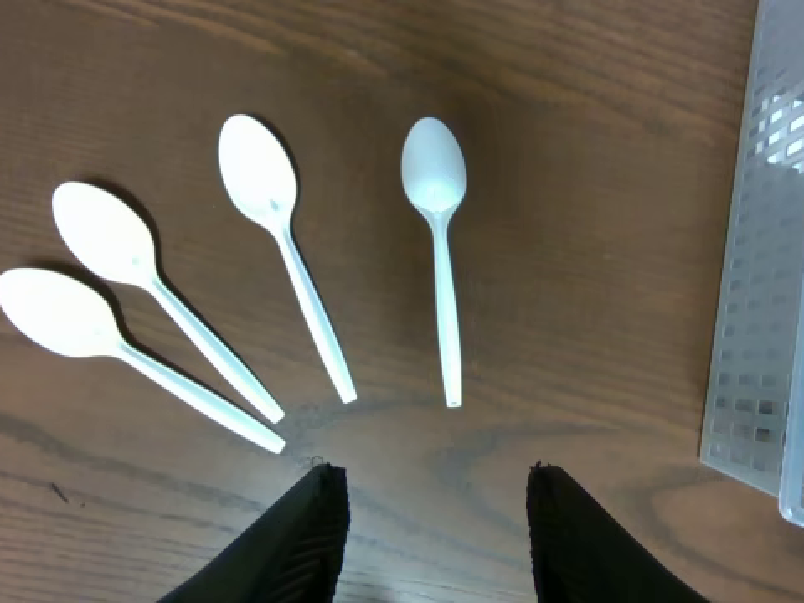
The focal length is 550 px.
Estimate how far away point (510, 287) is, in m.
0.316
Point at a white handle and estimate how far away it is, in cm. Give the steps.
Position in the image: (216, 407)
Edges: (119, 350), (282, 447)
Size in the image = sqrt((282 - 119)**2 + (447 - 350)**2) = 190 px
True size ~ 10.2 cm
Distance = focal length * true size / size in the image = 550 * 10.2 / 190 = 29.5 cm
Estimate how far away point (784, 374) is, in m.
0.252
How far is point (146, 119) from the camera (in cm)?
30.9
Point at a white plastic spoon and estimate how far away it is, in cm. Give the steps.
Position in the image: (104, 231)
Edges: (59, 187), (284, 412)
Size in the image = sqrt((284 - 59)**2 + (412 - 187)**2) = 318 px
True size ~ 17.2 cm
Distance = focal length * true size / size in the image = 550 * 17.2 / 318 = 29.7 cm
